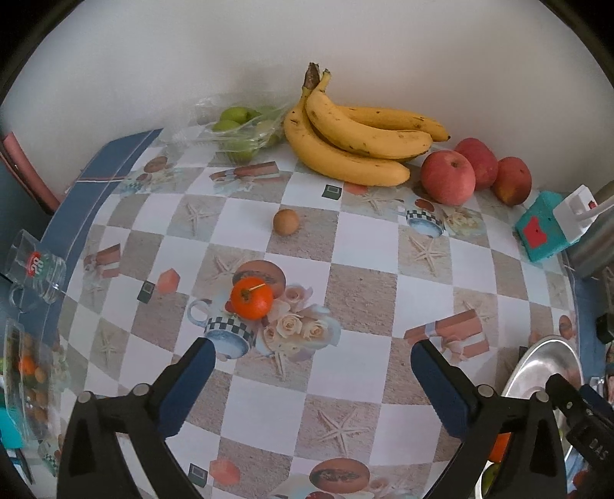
Compute the norm of the vector from the surface at (400, 405) to the surface at (124, 244). Report lengths in cm. Use a full sentence.
The real-world distance between the surface at (400, 405) and the surface at (124, 244) is approximately 37.0 cm.
What's the camera depth reading for the surface at (215, 189)? Report lengths in cm. Use a full sentence.
The range from the camera to the surface at (215, 189) is 27.1 cm.
Does the surface at (307, 341) or the surface at (124, 244) sit farther from the camera? Use a full sentence.
When the surface at (307, 341) and the surface at (124, 244) are compared by camera distance, the farther is the surface at (124, 244).
Compare the depth of the surface at (413, 214) and the surface at (400, 405). Which is farther? Use a full sentence.
Of the pair the surface at (413, 214) and the surface at (400, 405), the one farther out is the surface at (413, 214).
Give me the depth of the surface at (192, 265). Report lengths in cm. Use a full sentence.
The depth of the surface at (192, 265) is 23.1 cm.
Tell me the distance between the camera and the surface at (464, 116). Report lengths in cm. Use a full sentence.
The image puts the surface at (464, 116) at a depth of 25.6 cm.
What distance is there between the surface at (413, 214) and the surface at (307, 341)? Report lengths in cm. Use a full sentence.
The straight-line distance between the surface at (413, 214) and the surface at (307, 341) is 18.6 cm.
